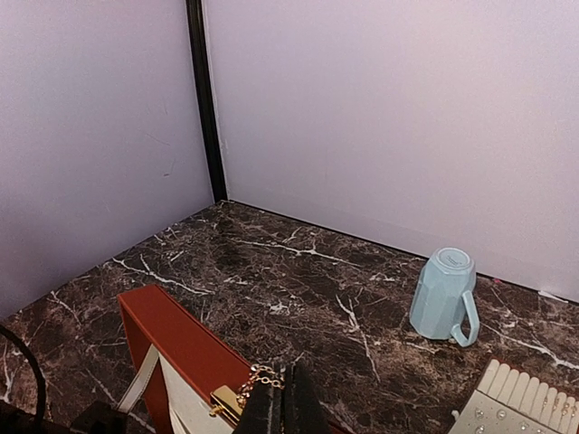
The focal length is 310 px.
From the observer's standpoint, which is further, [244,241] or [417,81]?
[244,241]

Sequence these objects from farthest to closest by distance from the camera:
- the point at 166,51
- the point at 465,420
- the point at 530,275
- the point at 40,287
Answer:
the point at 166,51 > the point at 40,287 > the point at 530,275 > the point at 465,420

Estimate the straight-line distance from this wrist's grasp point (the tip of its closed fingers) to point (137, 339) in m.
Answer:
0.132

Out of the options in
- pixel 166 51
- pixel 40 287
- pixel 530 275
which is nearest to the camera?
pixel 530 275

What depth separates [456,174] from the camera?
18.42 inches

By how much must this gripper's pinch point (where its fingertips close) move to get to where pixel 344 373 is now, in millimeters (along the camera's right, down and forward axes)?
(77, 140, 250)

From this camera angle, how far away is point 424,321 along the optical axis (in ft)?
1.207

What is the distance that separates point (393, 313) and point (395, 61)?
1.337ft

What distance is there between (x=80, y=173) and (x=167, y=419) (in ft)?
1.845

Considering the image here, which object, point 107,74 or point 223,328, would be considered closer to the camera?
point 223,328

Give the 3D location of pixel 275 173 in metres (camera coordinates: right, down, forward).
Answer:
(-0.013, -0.107, 0.739)

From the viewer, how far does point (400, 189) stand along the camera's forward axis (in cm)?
55.0

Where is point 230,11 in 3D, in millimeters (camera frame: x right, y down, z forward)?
(-120, -491, 619)

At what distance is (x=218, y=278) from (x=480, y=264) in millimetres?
488

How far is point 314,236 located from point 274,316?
9.32 inches

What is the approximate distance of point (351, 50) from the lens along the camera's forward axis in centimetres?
49.6

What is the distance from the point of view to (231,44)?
66.1cm

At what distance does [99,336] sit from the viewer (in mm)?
412

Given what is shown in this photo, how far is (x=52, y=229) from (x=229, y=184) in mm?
490

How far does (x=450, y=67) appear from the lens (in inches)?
15.86

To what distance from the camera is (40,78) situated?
44.5cm

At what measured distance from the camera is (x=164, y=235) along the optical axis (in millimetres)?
701

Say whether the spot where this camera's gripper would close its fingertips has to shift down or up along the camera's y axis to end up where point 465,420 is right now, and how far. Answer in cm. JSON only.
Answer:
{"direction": "down", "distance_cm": 15.8}

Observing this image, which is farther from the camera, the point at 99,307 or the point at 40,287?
the point at 40,287

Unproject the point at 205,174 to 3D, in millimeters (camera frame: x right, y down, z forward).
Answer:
(-213, -125, 859)

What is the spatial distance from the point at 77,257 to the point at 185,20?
644 mm

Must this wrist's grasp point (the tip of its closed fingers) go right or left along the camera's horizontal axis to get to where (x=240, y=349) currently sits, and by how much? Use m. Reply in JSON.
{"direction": "left", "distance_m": 0.056}
